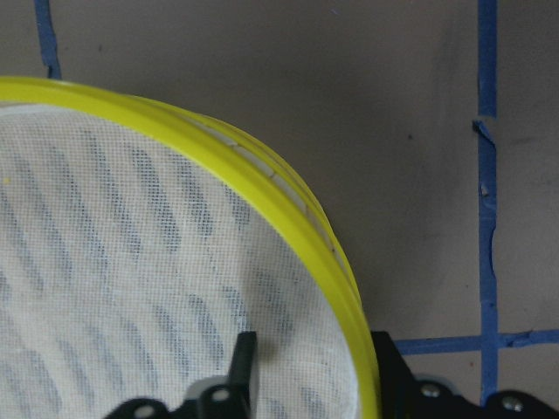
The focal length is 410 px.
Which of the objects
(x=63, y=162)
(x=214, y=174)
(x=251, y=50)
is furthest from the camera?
(x=251, y=50)

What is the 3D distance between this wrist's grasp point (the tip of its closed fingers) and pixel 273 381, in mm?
19

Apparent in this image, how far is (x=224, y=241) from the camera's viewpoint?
15.2 centimetres

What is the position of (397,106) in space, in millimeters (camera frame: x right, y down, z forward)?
(64, -57, 224)

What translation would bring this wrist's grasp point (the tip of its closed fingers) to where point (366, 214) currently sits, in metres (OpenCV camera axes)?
(0.037, -0.055, 0.074)

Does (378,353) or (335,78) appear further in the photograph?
(335,78)

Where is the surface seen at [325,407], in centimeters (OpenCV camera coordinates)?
(1.7, 7.7, 15.8)

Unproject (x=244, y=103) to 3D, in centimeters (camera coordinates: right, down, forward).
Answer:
(-2.1, -5.9, 22.7)

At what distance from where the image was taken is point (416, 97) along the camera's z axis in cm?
22.3

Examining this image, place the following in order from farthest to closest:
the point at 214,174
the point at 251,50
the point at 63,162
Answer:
the point at 251,50 → the point at 63,162 → the point at 214,174

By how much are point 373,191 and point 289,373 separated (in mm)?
115

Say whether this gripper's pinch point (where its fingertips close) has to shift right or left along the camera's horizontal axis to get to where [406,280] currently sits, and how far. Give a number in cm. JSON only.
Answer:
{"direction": "right", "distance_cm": 6.2}

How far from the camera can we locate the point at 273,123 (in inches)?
8.99

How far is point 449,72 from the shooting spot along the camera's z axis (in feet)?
0.724

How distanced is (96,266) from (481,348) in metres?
0.221

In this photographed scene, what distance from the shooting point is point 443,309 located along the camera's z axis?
242 mm

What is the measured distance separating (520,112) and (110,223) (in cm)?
21.6

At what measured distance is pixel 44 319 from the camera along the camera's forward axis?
6.28 inches

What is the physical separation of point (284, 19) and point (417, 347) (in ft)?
0.673

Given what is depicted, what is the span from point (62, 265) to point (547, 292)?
256mm

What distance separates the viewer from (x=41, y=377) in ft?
0.542

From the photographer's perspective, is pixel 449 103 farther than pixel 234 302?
Yes

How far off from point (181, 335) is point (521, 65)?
22.0 centimetres

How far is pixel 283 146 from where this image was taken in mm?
230

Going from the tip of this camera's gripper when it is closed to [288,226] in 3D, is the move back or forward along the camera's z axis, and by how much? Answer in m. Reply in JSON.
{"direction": "back", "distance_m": 0.039}

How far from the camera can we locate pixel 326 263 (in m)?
0.123

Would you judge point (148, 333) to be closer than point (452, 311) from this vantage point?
Yes
